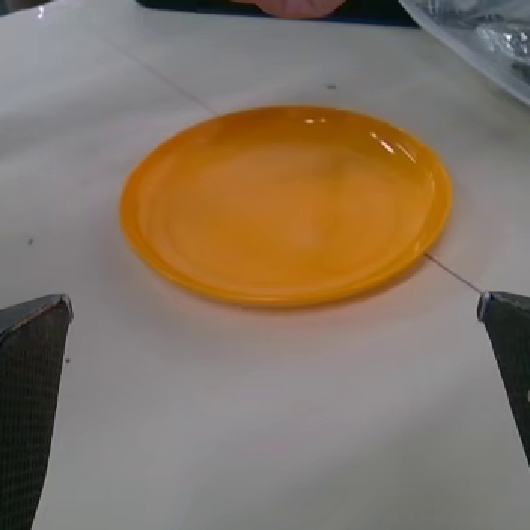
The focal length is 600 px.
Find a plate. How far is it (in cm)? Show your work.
Position in the image: (288, 201)
Endpoints: (119, 207), (450, 207)
Apparent size = 450 − 119 = 331 px
Real size ≈ 19.4 cm
Depth = focal length × real size / apparent size = 600 × 19.4 / 331 = 35.2 cm
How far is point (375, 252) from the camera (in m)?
0.33
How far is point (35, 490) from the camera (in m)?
0.09
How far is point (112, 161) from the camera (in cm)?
45.8
